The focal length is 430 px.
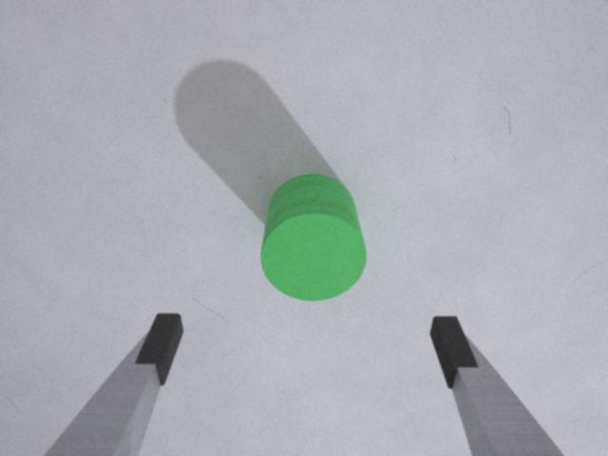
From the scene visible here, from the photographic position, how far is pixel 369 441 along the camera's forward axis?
0.322 metres

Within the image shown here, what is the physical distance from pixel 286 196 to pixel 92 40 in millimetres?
108

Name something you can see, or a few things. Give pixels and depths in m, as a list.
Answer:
- cylinder [313, 239]: 0.184 m

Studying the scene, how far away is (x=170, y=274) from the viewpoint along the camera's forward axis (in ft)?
0.804

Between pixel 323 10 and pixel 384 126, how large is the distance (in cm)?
5.8

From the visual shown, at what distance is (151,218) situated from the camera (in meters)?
0.227

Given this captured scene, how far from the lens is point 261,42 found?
0.185m

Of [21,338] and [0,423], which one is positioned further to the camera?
[0,423]

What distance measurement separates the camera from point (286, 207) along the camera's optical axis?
18.9 cm

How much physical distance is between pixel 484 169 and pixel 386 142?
0.175 ft

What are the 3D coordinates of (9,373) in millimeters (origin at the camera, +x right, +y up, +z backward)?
(-197, -98, -284)

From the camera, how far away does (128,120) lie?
20.1cm

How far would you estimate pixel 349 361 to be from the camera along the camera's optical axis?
0.280 metres

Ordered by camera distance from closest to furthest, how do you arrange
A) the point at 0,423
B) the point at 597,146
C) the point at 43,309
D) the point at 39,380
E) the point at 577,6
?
1. the point at 577,6
2. the point at 597,146
3. the point at 43,309
4. the point at 39,380
5. the point at 0,423

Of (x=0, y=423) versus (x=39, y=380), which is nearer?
(x=39, y=380)

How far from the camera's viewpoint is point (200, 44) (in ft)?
0.607

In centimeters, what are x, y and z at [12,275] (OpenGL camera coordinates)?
(-16.8, -2.7, -24.5)

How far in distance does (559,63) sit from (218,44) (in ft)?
0.496
